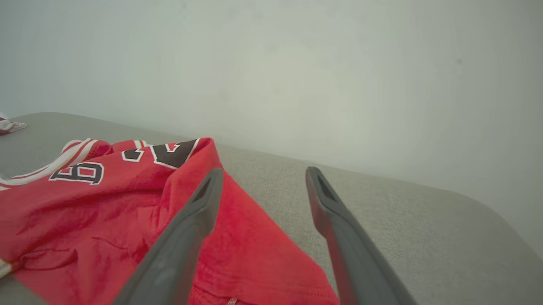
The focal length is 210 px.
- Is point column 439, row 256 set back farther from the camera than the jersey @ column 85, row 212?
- yes
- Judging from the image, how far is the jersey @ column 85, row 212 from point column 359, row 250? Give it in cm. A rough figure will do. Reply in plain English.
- As the crow flies, the jersey @ column 85, row 212 to point column 359, row 250 is 24 cm.
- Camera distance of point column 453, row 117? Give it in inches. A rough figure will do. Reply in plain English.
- The estimated depth of point column 453, row 117 from the camera is 16 in.
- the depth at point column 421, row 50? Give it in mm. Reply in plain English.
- The camera is separated from point column 421, row 50 by 379 mm.
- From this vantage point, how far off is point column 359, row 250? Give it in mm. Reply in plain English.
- Measured from the camera, point column 359, row 250 is 65 mm away.
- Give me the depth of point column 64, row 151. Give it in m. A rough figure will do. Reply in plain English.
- The camera is separated from point column 64, row 151 by 0.25 m.
